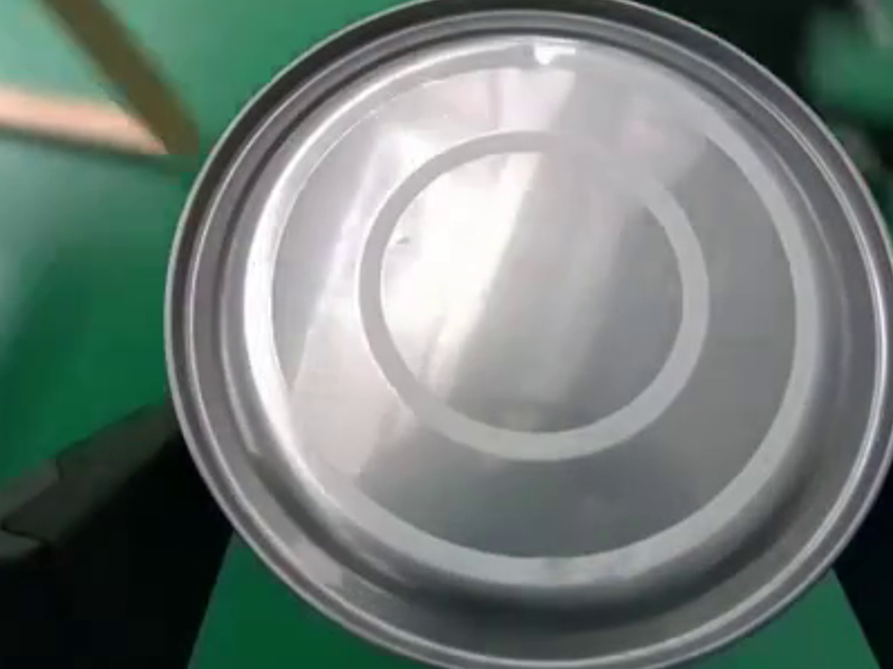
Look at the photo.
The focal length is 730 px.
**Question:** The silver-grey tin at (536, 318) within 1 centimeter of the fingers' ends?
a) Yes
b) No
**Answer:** b)

